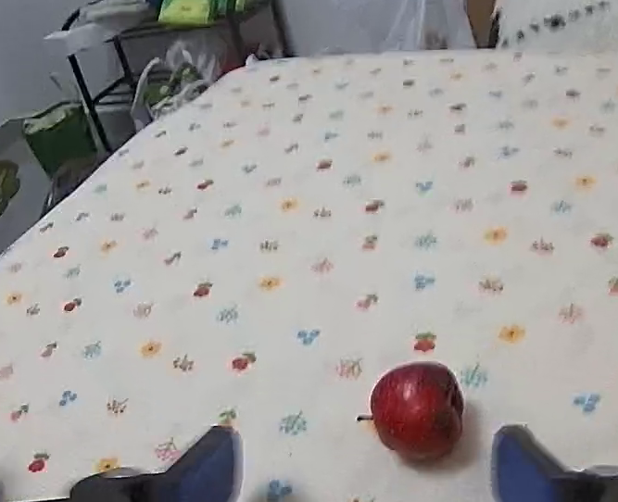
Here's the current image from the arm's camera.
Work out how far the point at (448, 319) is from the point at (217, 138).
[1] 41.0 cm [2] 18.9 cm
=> 2
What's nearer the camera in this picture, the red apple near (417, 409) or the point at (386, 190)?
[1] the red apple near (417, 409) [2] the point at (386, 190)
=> 1
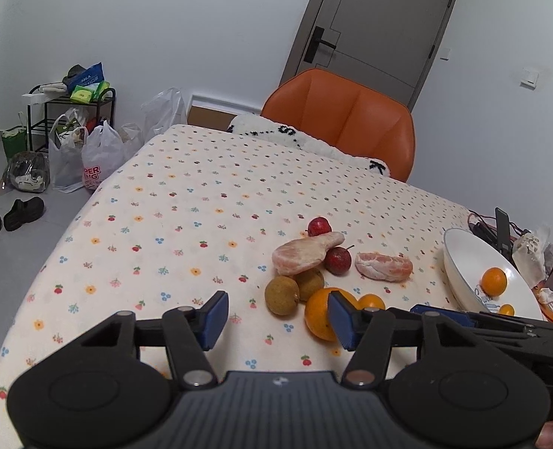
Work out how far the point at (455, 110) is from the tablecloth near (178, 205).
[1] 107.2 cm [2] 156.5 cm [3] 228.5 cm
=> 2
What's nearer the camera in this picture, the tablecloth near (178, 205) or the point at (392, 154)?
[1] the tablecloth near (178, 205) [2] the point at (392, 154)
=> 1
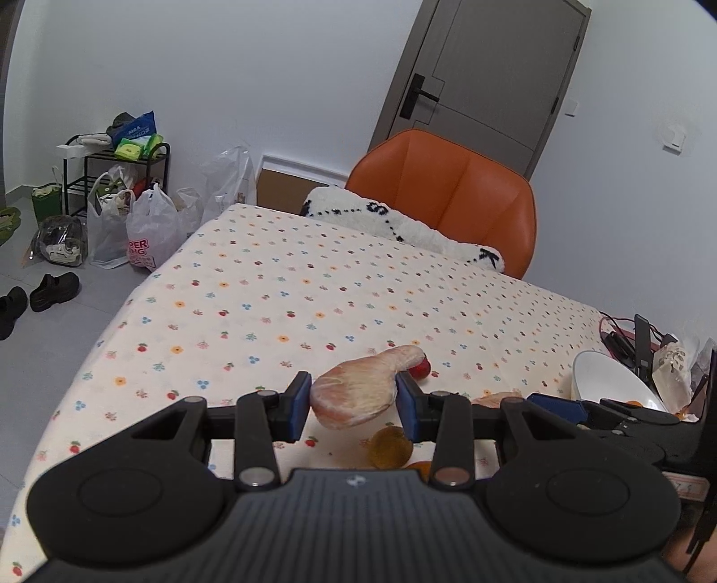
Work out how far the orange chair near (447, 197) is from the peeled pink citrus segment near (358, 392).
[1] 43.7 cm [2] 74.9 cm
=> 2
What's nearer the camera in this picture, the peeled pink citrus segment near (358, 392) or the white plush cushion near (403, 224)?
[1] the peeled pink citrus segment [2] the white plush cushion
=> 1
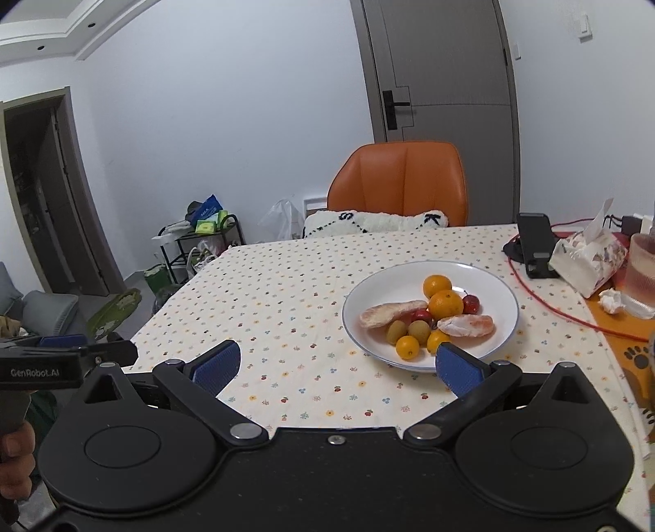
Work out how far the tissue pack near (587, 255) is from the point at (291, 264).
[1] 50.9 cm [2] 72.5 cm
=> 1
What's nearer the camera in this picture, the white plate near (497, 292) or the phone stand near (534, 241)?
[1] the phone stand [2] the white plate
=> 2
